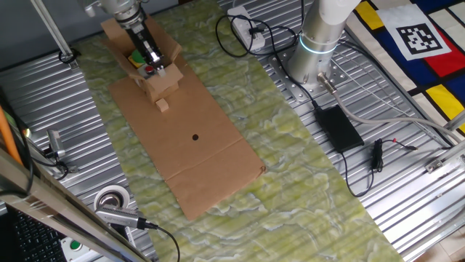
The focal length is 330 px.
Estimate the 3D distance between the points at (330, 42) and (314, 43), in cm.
5.0
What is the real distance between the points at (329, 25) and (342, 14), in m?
0.048
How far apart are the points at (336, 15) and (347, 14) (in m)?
0.035
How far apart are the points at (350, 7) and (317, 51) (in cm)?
18.3
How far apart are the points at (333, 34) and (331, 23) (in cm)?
4.9
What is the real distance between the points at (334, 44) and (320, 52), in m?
0.049
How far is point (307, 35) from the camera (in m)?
1.043
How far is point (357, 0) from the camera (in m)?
0.892
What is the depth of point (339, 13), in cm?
92.8
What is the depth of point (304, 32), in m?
1.051
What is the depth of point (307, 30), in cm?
103.0
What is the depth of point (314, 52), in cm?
107.5
